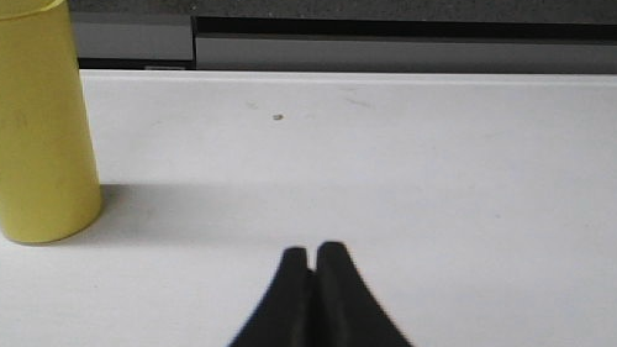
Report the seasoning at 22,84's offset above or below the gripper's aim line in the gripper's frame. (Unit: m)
down: 0.021 m

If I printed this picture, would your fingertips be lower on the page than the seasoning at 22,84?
yes

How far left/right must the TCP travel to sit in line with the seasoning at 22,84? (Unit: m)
left: 0.155 m

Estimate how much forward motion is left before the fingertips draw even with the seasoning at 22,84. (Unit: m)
0.206 m

